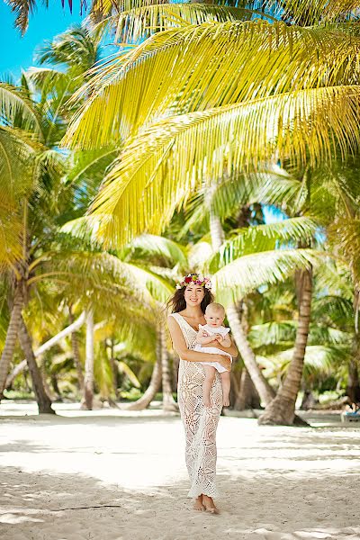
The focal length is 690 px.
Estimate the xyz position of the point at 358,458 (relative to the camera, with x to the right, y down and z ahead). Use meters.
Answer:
(2.27, 2.39, 8.71)

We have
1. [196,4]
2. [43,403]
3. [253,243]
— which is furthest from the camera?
[43,403]

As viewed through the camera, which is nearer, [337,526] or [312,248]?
[337,526]

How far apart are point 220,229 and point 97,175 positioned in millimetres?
3253

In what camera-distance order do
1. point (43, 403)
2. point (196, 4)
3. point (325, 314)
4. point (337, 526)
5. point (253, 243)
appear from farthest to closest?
point (325, 314), point (43, 403), point (253, 243), point (196, 4), point (337, 526)

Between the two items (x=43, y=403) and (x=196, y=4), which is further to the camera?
(x=43, y=403)

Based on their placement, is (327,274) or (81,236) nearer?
(81,236)

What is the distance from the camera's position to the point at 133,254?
19547 millimetres

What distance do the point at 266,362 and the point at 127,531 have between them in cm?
2082

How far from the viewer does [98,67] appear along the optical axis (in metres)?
6.84

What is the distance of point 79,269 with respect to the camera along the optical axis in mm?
15930

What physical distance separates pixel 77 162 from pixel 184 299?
1126 cm

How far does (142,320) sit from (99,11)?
11.1 meters

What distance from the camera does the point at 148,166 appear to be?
753cm

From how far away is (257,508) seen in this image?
531 centimetres

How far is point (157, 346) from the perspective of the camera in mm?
22000

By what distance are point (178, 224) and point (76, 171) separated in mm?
6809

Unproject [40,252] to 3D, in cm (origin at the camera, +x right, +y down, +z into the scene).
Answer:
(-357, -45, 1752)

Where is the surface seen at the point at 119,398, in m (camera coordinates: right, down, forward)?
(-3.23, 6.81, 36.44)

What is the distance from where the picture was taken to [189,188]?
7.85 meters

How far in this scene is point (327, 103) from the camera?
7.23m

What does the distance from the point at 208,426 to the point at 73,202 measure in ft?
41.9

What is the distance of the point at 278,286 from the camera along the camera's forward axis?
73.8ft
